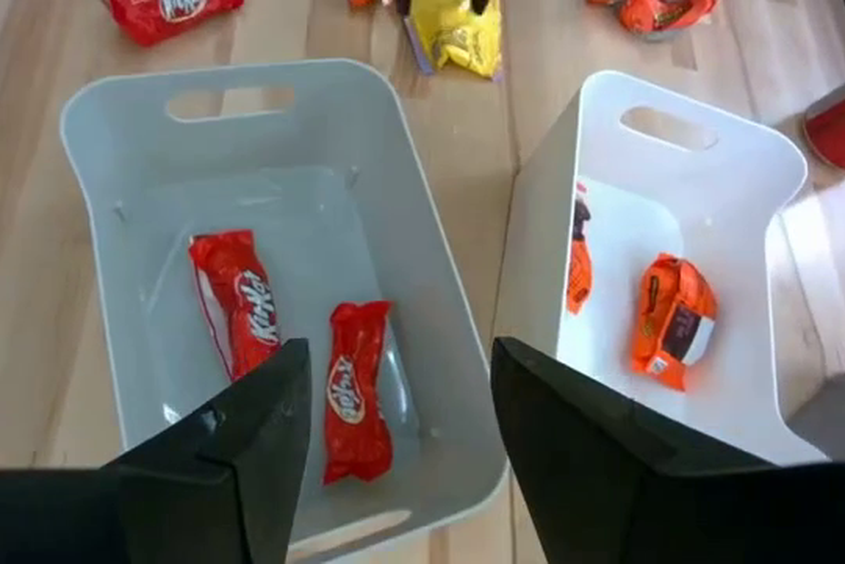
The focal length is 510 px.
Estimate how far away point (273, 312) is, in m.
0.25
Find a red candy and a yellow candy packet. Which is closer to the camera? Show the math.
Red candy: pixel (357, 436), depth ≈ 23.8 cm
Yellow candy packet: pixel (454, 33), depth ≈ 33.4 cm
Comparison: 23.8 < 33.4
Answer: red candy
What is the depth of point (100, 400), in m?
0.24
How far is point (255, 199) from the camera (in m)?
0.28
